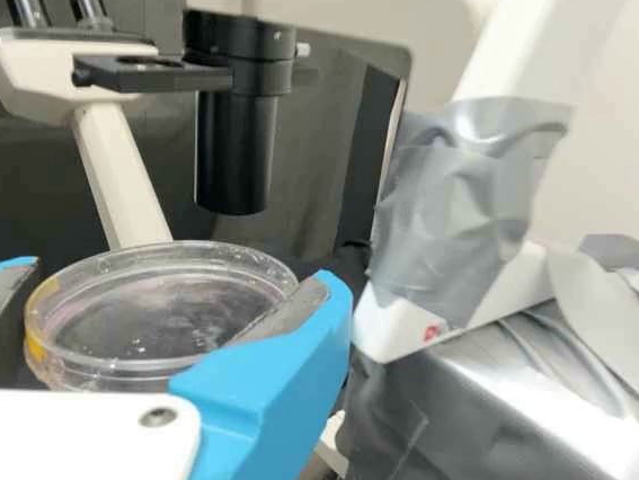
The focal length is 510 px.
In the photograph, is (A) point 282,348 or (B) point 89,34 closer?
(A) point 282,348

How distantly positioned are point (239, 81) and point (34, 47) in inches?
9.07

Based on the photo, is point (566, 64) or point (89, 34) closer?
point (566, 64)

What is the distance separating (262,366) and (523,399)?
113 millimetres

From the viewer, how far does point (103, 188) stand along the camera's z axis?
39.6cm

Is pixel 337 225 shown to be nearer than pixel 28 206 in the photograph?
No

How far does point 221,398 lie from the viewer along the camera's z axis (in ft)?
0.234

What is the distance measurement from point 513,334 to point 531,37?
10.7 cm

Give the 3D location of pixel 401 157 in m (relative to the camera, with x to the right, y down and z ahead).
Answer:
(0.029, -0.029, 0.176)

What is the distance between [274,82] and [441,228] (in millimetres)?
137

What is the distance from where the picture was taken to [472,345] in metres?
0.186

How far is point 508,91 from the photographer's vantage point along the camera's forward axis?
145 millimetres

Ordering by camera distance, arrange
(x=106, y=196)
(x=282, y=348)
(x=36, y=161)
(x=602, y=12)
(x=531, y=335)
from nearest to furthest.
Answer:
(x=282, y=348)
(x=602, y=12)
(x=531, y=335)
(x=106, y=196)
(x=36, y=161)

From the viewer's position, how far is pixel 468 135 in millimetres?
151

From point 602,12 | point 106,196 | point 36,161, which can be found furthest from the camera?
point 36,161

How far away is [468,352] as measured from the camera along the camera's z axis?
0.182 metres

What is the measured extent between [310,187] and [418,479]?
0.749 meters

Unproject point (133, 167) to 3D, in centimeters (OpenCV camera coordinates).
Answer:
(-14.8, -5.8, 40.4)

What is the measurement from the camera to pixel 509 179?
155 millimetres

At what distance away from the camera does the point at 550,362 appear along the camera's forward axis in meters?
0.182

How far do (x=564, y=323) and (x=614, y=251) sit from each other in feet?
0.262

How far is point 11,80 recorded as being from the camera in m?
0.371

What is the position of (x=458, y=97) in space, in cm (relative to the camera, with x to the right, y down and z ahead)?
(4.2, -4.3, 15.5)
